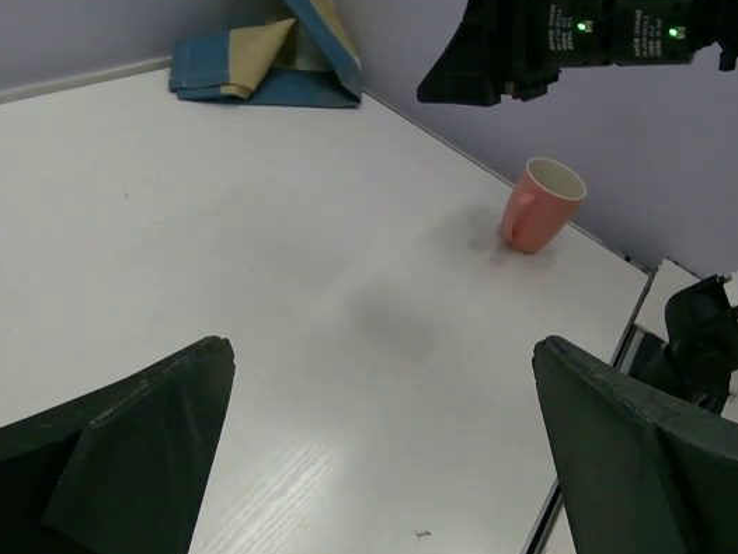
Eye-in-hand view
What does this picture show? A robot's gripper jaws are over a white table with a pink mug and a folded blue and tan cloth on it, and parts of another robot arm are visible at the right.
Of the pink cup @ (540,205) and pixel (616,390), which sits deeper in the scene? pink cup @ (540,205)
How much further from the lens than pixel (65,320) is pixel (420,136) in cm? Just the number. 38.5
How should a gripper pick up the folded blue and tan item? Pinch a loose fold and lift.
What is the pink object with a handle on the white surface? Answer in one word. Mug
